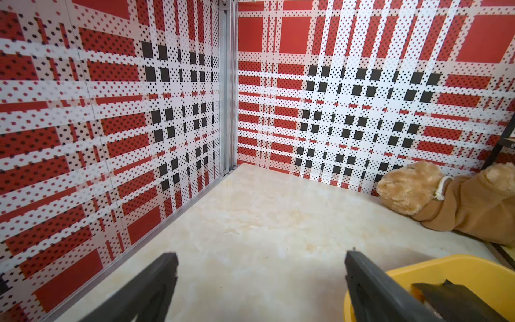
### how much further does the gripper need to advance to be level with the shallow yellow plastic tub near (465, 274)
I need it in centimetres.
I'd say 8.4cm.

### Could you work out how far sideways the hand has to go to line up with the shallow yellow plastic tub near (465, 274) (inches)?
10.6in right, more or less.

